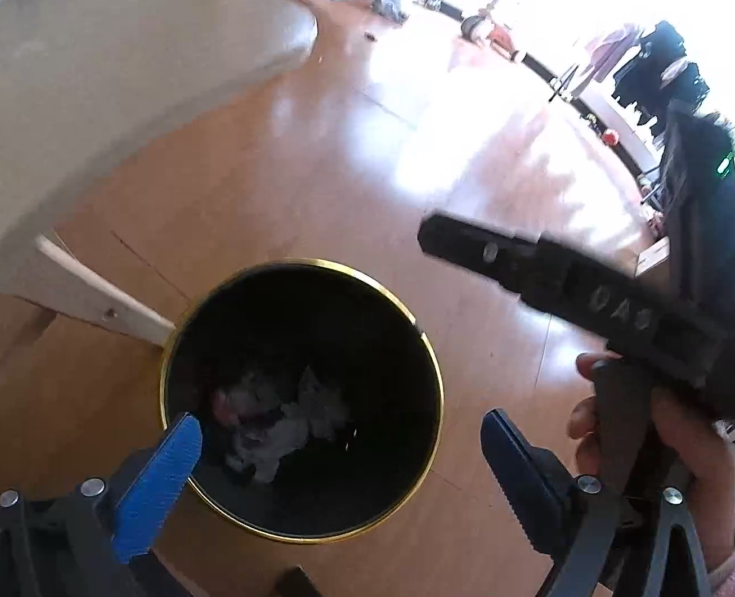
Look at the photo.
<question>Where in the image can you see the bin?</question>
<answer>(235, 515)</answer>
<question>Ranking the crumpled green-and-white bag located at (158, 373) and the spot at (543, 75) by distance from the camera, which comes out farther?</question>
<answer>No crumpled green-and-white bag visible.</answer>
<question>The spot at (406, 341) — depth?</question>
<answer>About 0.348 m.</answer>
